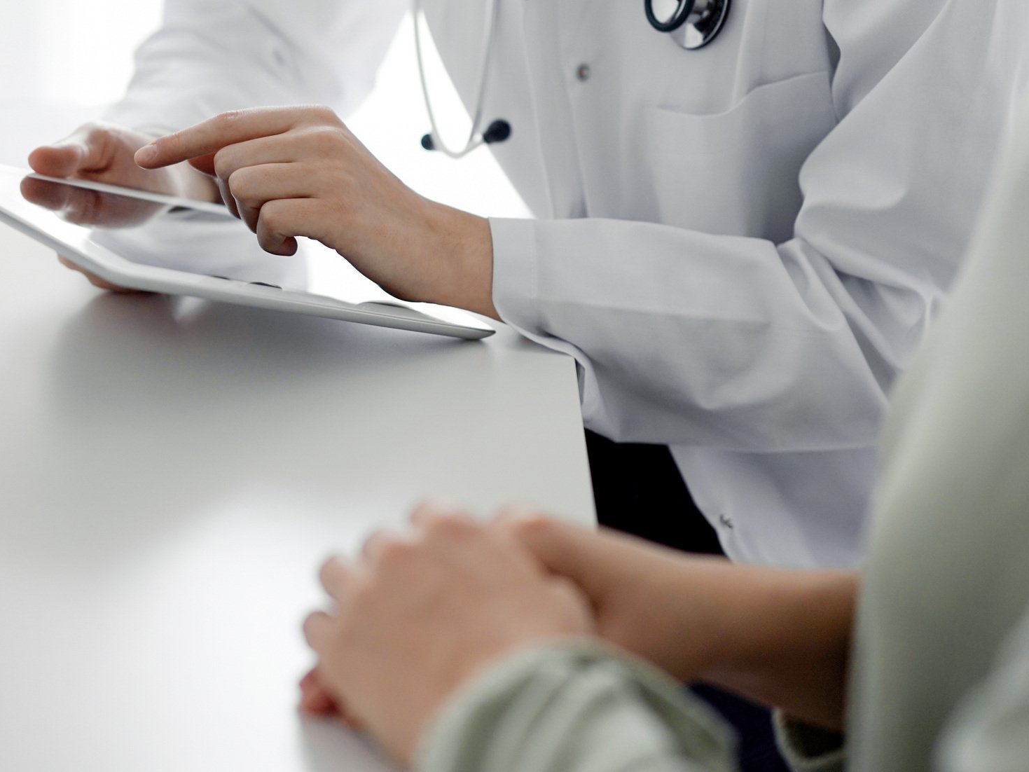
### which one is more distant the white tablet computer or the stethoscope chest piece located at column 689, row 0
That's the stethoscope chest piece.

